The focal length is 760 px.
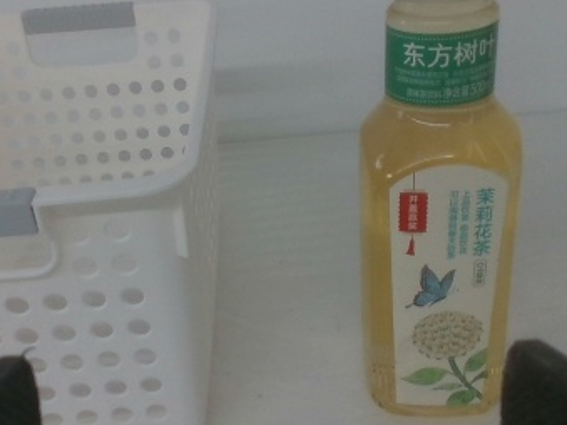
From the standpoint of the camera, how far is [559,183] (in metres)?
0.540

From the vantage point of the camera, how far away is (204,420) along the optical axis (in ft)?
1.111

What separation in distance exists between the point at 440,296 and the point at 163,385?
119mm

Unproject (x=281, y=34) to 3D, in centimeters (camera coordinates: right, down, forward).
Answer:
(-0.1, -14.1, 59.8)

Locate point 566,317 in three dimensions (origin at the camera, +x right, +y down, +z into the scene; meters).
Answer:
(0.149, 0.055, 0.411)

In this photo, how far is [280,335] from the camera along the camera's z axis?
41.7 centimetres

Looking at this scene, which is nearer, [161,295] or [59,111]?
[161,295]

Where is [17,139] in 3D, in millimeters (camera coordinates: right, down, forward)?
(-180, -49, 506)

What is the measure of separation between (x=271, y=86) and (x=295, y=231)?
161 millimetres

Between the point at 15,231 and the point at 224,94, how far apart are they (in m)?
0.383

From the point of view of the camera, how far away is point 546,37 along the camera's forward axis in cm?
61.4

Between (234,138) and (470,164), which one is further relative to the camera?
(234,138)

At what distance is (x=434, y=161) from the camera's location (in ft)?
0.936

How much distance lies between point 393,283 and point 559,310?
14.8 cm

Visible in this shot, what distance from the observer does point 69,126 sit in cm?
50.6

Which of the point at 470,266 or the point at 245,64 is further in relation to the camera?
the point at 245,64

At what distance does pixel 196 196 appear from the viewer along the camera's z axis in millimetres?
297

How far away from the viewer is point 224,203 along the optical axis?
550mm

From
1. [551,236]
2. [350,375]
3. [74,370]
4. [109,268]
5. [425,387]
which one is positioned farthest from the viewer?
[551,236]

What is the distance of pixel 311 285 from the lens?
457 mm

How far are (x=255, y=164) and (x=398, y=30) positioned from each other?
13.25 inches

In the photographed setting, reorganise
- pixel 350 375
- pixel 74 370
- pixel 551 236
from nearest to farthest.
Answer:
pixel 74 370 < pixel 350 375 < pixel 551 236

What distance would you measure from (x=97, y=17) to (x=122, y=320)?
10.26 inches
